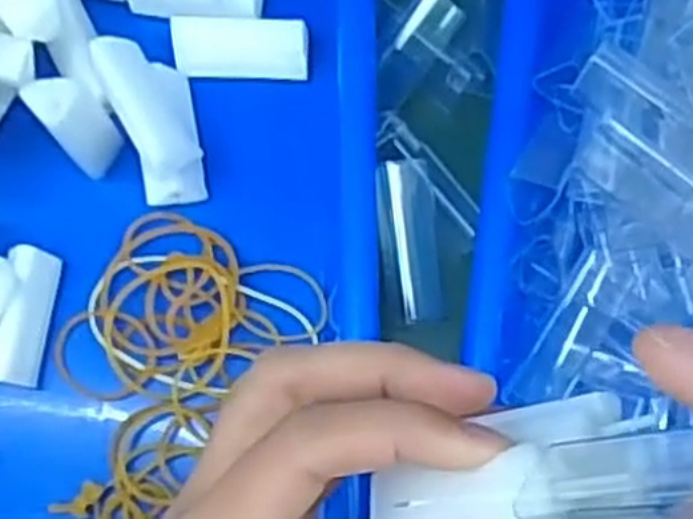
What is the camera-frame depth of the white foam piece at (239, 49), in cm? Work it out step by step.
Opposite edges: (171, 46), (308, 50)
Actual span parallel to the image plane ~ 4.8 cm
Apparent span = sqrt((308 - 171)**2 + (50 - 46)**2) = 137 px
Focal length ~ 1000 px
Distance from the camera = focal length * actual span / apparent span = 1000 * 4.8 / 137 = 35.0 cm
